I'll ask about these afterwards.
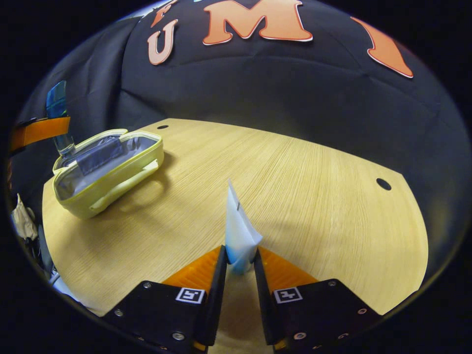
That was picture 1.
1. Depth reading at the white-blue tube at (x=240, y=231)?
0.118 m.
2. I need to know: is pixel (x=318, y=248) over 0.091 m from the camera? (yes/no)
Yes.
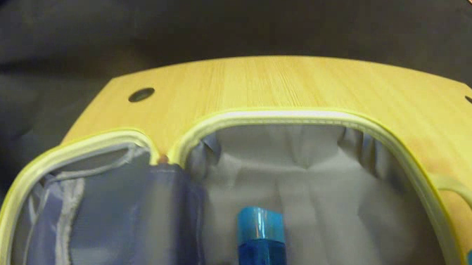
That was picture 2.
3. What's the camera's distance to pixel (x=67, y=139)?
0.363 m.
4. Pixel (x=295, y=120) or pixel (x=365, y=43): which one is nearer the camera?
Pixel (x=295, y=120).
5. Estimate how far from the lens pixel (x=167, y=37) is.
0.423 m.
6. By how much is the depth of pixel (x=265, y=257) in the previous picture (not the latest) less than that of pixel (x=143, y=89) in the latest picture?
0.338 m.
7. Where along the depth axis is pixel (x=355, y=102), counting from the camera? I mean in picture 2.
0.367 m.
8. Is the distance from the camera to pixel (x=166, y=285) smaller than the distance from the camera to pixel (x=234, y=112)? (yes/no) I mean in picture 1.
Yes.
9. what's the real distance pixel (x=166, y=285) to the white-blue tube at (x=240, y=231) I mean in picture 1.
0.073 m.
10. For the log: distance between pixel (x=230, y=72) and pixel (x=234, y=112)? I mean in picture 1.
0.173 m.
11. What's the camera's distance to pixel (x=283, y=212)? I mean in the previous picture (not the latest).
0.245 m.
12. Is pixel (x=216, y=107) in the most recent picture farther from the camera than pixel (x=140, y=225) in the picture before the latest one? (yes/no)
Yes.
